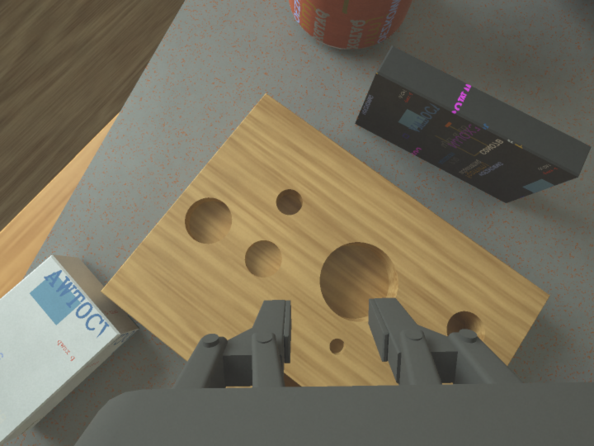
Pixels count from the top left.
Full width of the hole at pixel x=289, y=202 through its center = 0.013m
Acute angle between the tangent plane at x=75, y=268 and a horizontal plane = 90°
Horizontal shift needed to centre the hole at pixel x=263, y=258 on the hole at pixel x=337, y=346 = 0.053m
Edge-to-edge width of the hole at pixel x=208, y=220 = 0.023m
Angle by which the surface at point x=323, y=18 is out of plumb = 0°
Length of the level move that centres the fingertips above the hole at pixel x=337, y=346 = 0.020m
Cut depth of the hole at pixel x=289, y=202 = 0.011m
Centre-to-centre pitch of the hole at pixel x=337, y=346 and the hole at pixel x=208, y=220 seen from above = 0.084m
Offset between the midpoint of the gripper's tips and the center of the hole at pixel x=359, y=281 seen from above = 0.021m
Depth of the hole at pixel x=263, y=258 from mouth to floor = 0.005m
